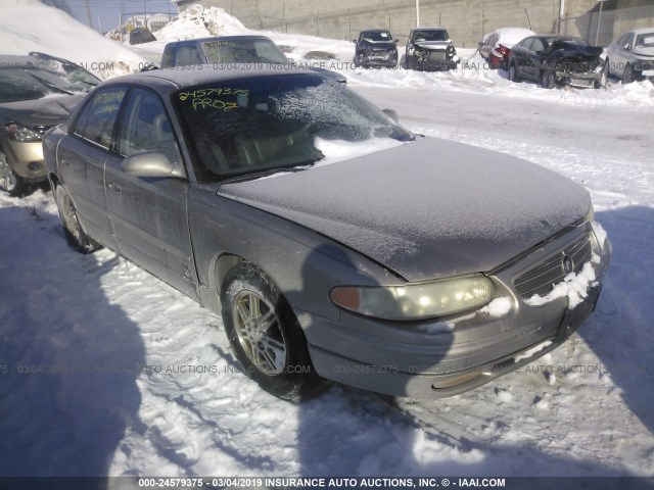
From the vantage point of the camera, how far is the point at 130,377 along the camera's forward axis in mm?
3154

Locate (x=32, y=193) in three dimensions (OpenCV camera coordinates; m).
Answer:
(-3.77, -0.66, 6.77)

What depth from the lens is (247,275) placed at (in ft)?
9.07

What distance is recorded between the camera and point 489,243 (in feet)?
7.87

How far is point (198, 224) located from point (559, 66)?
541 inches

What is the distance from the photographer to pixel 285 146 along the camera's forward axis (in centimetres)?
332

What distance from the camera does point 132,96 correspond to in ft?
12.4

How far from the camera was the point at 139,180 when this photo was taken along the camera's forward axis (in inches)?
136

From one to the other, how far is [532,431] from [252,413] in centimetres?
140

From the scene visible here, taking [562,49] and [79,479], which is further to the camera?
[562,49]

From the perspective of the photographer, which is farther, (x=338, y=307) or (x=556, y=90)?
(x=556, y=90)

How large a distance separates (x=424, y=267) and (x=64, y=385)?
2266mm

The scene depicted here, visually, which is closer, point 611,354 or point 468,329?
point 468,329

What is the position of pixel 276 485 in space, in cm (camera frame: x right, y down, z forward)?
(-22, 107, 236)

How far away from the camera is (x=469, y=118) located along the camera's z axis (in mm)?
10586

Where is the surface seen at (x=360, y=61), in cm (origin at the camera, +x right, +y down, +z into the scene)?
(129, -715, 2066)

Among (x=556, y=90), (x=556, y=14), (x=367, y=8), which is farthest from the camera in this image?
(x=367, y=8)

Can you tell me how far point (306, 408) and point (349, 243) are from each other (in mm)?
984

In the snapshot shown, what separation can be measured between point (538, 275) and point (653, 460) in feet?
3.13

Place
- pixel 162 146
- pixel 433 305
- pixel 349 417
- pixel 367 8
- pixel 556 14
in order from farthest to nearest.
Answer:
pixel 367 8, pixel 556 14, pixel 162 146, pixel 349 417, pixel 433 305

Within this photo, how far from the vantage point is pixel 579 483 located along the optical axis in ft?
7.45

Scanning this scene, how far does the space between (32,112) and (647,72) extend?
14340 mm

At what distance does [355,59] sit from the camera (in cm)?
2138
